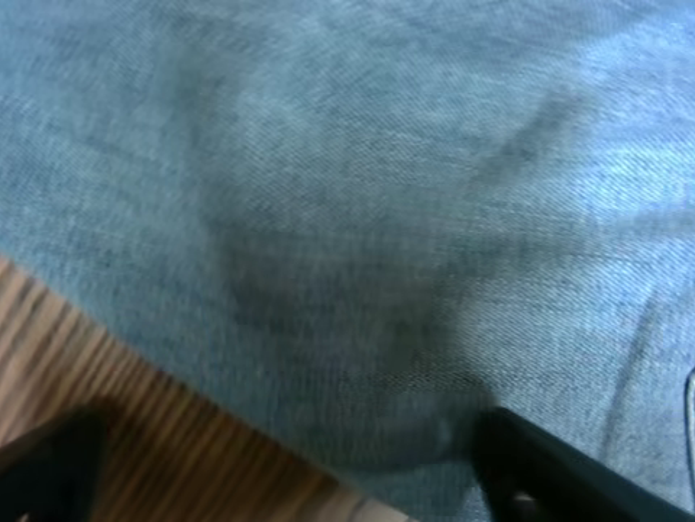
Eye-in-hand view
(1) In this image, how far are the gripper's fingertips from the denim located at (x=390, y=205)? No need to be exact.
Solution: 2 in
